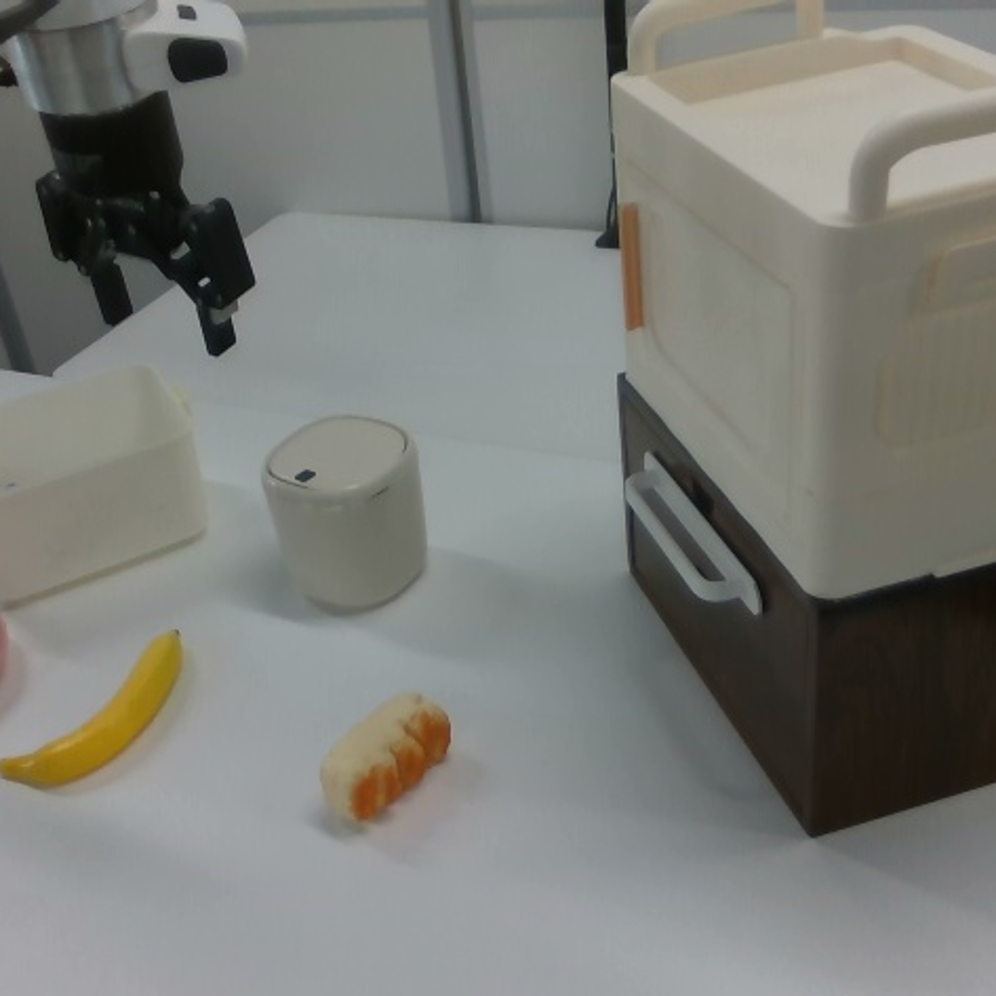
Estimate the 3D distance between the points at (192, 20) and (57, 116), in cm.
9.9
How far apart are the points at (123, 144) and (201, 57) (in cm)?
6.7
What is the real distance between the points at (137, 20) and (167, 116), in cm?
6.3
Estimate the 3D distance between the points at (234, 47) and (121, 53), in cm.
6.3
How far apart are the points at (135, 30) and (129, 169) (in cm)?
7.9
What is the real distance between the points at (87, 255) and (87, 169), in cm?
9.9
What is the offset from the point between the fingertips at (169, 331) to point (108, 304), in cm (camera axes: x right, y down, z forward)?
-4.2, -1.9, 0.5
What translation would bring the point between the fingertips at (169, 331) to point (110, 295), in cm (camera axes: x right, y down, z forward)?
-4.1, -2.5, 0.5
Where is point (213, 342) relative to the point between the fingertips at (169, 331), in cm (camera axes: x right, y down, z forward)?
3.6, 1.2, -3.6
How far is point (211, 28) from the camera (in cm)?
71.3
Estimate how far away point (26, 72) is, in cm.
70.4
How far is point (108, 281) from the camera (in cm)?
85.1
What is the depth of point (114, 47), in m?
0.693
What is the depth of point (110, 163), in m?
0.735
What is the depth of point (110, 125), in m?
0.725
